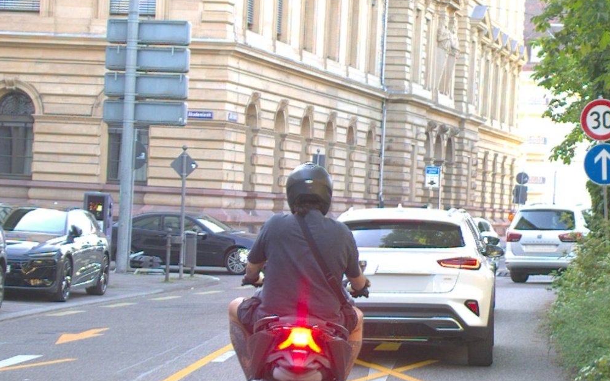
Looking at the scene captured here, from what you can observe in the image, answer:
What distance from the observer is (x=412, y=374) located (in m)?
18.3

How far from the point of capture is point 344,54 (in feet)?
226

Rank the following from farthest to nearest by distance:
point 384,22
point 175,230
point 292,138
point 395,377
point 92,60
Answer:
point 384,22 > point 292,138 > point 92,60 > point 175,230 > point 395,377

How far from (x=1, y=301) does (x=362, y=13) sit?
4460 centimetres

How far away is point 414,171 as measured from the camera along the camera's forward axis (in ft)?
258

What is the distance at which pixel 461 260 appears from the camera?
19.0 m

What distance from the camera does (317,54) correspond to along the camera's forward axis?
6537cm

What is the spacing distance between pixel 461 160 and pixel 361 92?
626cm

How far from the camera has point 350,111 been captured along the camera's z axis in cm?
7002

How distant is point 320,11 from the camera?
65.9 meters

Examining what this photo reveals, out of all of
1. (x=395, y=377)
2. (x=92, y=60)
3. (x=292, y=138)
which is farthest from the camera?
(x=292, y=138)

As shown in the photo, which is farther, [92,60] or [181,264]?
[92,60]

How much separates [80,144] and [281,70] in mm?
6538

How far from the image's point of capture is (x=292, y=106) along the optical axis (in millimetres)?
62354

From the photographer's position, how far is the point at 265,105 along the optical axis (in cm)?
5961

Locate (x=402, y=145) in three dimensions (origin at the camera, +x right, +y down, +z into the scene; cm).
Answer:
(365, -168, 7864)

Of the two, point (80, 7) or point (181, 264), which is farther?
point (80, 7)

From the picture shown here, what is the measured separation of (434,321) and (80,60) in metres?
40.2

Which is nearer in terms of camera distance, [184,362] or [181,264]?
[184,362]

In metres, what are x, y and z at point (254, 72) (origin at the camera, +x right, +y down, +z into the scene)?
(-1.40, -3.22, 57.87)

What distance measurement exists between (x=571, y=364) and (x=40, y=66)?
131 ft

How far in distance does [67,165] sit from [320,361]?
47.8 metres

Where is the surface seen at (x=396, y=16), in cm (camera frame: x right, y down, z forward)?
(338, -639, 7762)
